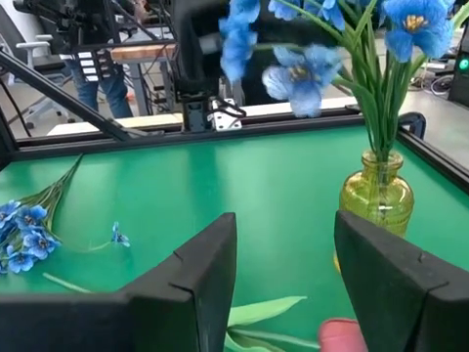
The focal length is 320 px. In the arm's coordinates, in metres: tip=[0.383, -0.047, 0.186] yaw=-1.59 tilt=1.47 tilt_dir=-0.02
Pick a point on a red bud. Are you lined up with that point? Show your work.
Red bud: pixel (339, 336)
Where the gripper would land if lowered vertically: below the image
Error right in the image ~ 0.053 m
Error up in the image ~ 0.069 m
Image right, in the arm's axes = (cos(yaw), sin(yaw)) = (cos(-1.59), sin(-1.59)) = (-0.019, -1.000)
Image up, in the arm's axes = (-sin(yaw), cos(yaw)) = (1.000, -0.019)
Move = error right * image right + error up * image up = 0.053 * (-0.019, -1.000) + 0.069 * (1.000, -0.019) = (0.068, -0.054) m
Target = tip + move = (0.383, -0.047) + (0.068, -0.054) = (0.451, -0.101) m
Distance to move = sqrt(0.068**2 + (-0.054)**2) = 0.087 m
Lined up (within 0.02 m)? 0.087 >= 0.02, so no
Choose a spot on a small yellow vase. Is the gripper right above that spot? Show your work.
Small yellow vase: pixel (377, 194)
Where the gripper would land if lowered vertically: below the image
Error right in the image ~ 0.070 m
Error up in the image ~ 0.084 m
Image right, in the arm's axes = (cos(yaw), sin(yaw)) = (cos(-1.59), sin(-1.59)) = (-0.019, -1.000)
Image up, in the arm's axes = (-sin(yaw), cos(yaw)) = (1.000, -0.019)
Move = error right * image right + error up * image up = 0.070 * (-0.019, -1.000) + 0.084 * (1.000, -0.019) = (0.083, -0.072) m
Target = tip + move = (0.383, -0.047) + (0.083, -0.072) = (0.466, -0.119) m
Distance to move = sqrt(0.083**2 + (-0.072)**2) = 0.110 m
Lined up (within 0.02 m)? 0.110 >= 0.02, so no
